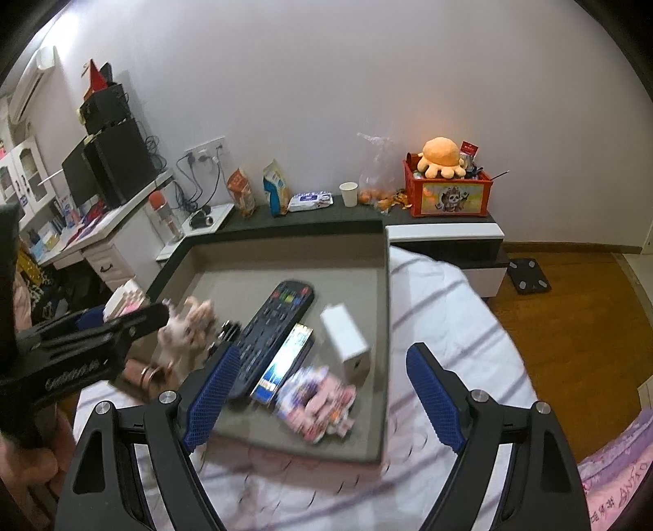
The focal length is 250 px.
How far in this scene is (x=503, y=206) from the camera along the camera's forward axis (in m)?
1.005

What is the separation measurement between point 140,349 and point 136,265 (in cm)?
88.3

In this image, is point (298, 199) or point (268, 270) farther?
point (298, 199)

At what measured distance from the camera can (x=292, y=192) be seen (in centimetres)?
113.2

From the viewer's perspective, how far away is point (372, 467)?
149mm

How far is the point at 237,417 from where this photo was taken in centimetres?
19.2

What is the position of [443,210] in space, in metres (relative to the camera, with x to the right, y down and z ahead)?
(0.465, -0.266, 0.860)

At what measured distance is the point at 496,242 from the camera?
781 mm

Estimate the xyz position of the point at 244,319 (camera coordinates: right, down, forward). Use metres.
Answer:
(-0.087, 0.044, 0.272)

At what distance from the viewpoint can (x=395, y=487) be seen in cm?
13.3

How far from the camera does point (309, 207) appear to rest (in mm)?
1043

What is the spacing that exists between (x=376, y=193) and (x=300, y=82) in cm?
56.6

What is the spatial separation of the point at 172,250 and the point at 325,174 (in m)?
0.775

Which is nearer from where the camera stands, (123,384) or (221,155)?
(123,384)

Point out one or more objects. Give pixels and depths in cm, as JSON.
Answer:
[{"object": "black remote", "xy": [278, 323], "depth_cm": 24.3}, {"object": "white striped cover", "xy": [457, 327], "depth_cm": 21.6}, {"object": "white charger block", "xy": [345, 339], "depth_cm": 18.9}, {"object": "paper cup", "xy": [349, 194], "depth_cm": 98.8}, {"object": "pig figurine", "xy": [188, 327], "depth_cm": 22.9}, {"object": "blue card pack", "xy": [286, 360], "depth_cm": 21.2}]

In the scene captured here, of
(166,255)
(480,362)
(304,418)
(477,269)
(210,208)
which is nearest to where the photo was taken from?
(304,418)

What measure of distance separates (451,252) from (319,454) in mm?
892

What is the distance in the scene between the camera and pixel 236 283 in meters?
0.319
